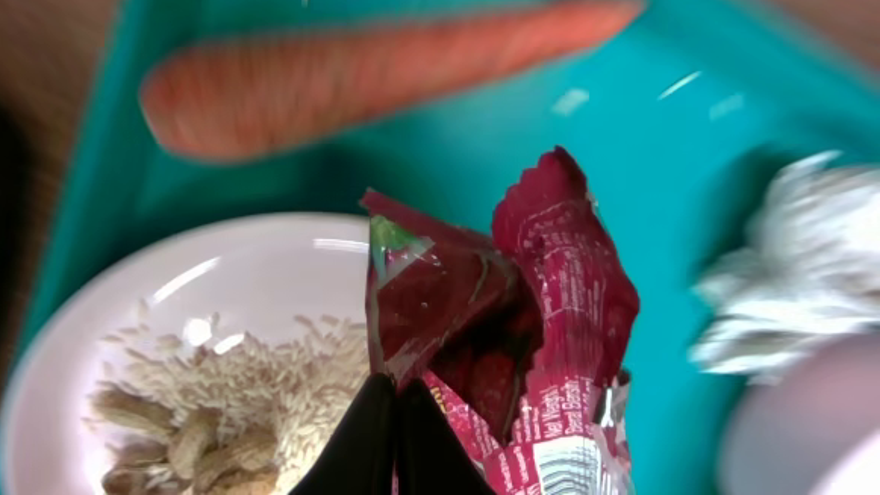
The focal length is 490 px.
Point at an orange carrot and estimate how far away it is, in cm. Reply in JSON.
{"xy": [249, 96], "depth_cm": 11.2}
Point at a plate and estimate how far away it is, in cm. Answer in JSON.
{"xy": [249, 273], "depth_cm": 15.0}
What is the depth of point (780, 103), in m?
0.147
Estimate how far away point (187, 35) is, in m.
0.128
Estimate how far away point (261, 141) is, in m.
0.118
